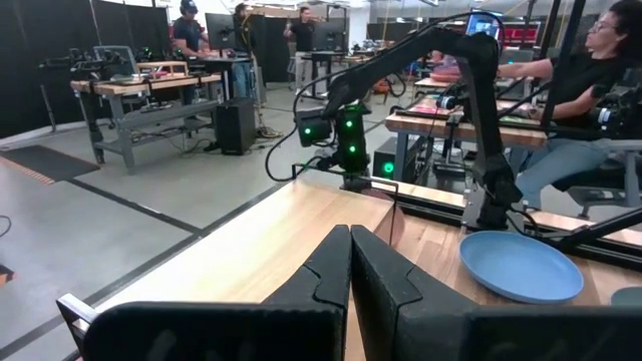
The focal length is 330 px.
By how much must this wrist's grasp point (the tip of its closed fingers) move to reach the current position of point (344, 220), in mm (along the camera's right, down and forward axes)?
(23, 37, 384)

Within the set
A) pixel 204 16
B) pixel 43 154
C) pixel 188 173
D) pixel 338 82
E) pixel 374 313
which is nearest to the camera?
pixel 374 313

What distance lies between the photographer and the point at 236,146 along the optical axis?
359.0 centimetres

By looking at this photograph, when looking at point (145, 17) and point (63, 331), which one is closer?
point (63, 331)

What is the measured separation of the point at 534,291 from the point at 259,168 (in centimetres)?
295.5

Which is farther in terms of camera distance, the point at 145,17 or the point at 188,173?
the point at 145,17

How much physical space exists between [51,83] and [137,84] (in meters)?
2.00

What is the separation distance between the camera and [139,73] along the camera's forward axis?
10.690 feet

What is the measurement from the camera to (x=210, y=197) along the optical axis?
272.8 cm

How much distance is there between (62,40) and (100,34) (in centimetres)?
42.9

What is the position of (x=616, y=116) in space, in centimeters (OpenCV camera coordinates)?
(129.0, -29.2, 141.2)

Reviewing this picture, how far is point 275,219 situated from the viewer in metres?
0.49

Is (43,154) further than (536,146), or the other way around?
(43,154)

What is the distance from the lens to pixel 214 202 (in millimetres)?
2636

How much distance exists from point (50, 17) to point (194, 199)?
3.23 meters

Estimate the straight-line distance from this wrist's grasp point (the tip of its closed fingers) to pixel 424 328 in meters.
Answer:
0.06

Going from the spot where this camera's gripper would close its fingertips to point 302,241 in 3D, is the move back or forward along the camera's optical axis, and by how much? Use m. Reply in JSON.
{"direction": "forward", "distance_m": 0.331}

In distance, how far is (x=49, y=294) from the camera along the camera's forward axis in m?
1.69

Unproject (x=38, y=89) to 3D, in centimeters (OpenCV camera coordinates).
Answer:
(-339.2, -111.5, 383.3)

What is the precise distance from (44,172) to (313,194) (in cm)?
366.3

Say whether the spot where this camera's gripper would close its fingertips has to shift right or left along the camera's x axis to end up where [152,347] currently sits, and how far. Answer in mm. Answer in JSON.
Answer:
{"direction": "left", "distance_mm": 29}

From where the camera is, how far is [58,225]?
228.9 cm

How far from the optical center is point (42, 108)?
3892 millimetres

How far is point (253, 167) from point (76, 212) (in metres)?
1.51

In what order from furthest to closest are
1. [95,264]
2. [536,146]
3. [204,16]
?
[204,16], [95,264], [536,146]

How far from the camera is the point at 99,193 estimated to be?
275.2 cm

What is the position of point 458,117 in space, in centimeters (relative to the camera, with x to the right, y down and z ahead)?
(70.5, -33.9, 167.9)
